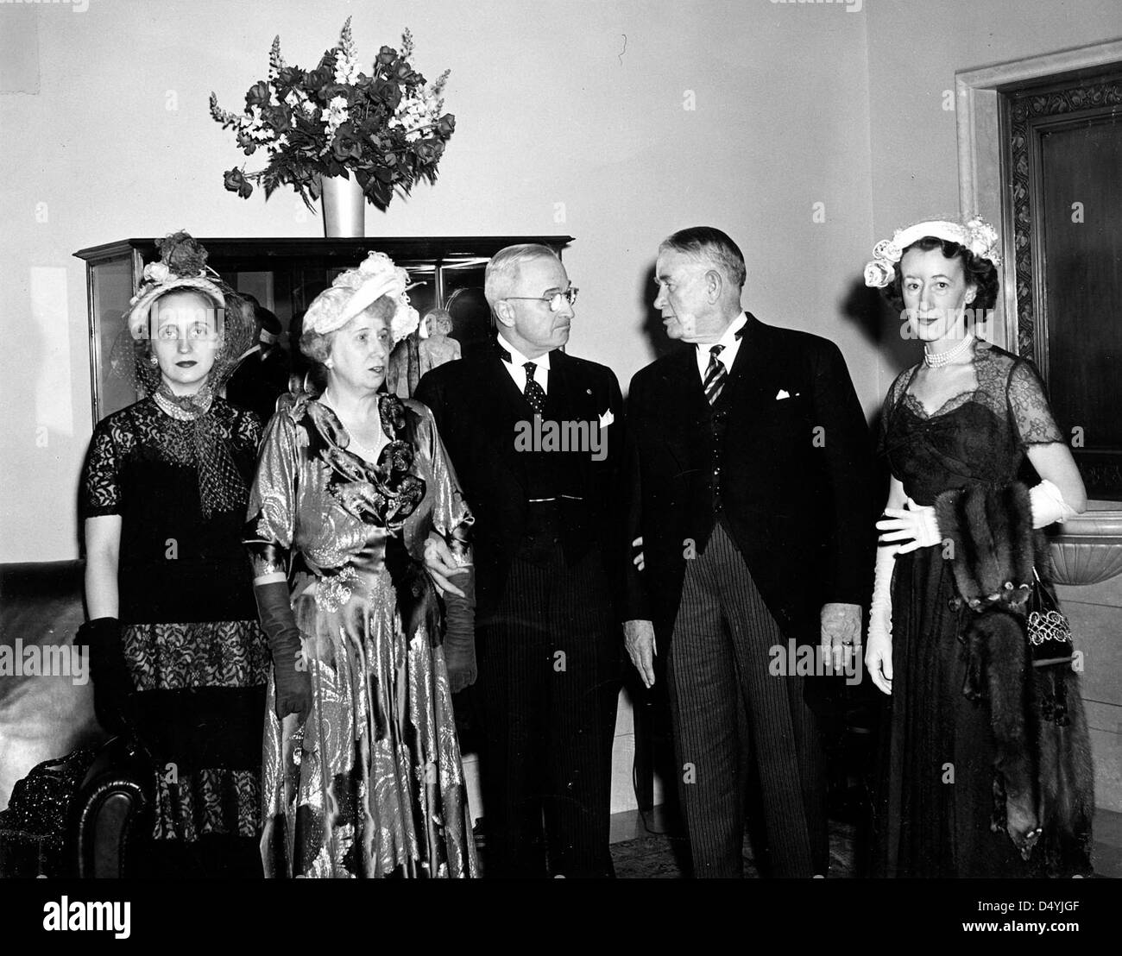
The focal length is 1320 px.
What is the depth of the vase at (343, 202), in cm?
409.8
